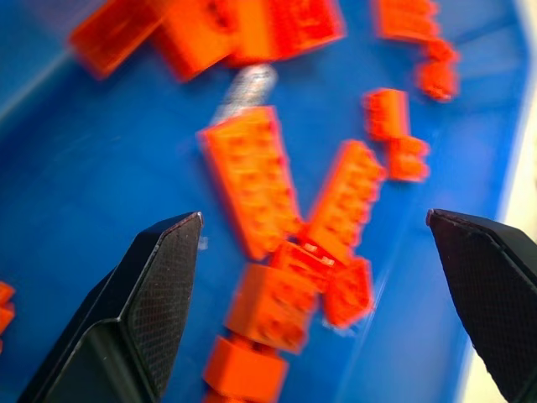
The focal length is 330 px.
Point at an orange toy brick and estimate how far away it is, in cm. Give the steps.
Position in the image: (273, 306)
Edges: (262, 344), (285, 270)
Apparent span = sqrt((285 - 262)**2 + (344 - 270)**2) = 77 px
Actual span ~ 3.1 cm
Depth = focal length * actual span / apparent span = 330 * 3.1 / 77 = 13.3 cm
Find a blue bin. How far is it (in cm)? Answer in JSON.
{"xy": [101, 161], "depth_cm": 11.3}
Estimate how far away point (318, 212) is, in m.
0.17
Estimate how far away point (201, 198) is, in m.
0.13
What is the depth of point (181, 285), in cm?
8.2
